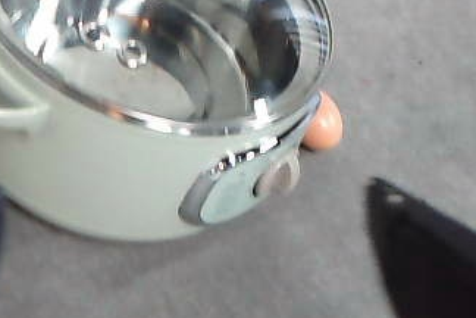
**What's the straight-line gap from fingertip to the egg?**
Roughly 42.8 cm

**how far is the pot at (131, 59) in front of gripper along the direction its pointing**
Roughly 39.3 cm

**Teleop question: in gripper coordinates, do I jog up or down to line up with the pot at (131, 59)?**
Down

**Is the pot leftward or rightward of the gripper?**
Left

